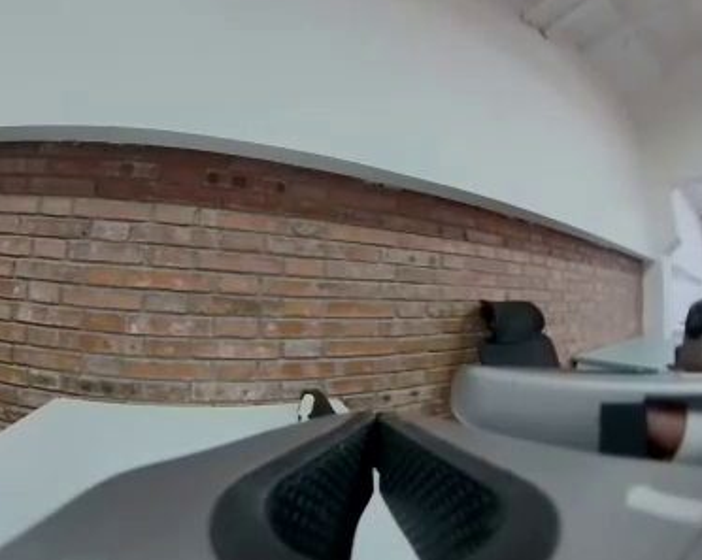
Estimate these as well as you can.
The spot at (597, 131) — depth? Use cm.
137.0 cm

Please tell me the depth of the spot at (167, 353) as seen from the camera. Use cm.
64.8 cm

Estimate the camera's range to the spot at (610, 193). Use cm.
133.1 cm

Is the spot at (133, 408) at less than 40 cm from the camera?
no

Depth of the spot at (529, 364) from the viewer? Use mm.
857 mm

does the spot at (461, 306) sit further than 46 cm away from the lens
yes

